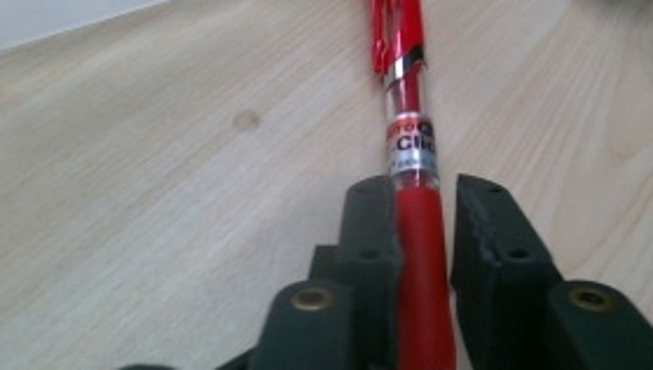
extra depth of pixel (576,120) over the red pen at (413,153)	3.8 cm
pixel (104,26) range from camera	13.1 cm
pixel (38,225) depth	10.6 cm
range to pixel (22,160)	11.2 cm
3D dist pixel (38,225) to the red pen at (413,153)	7.6 cm
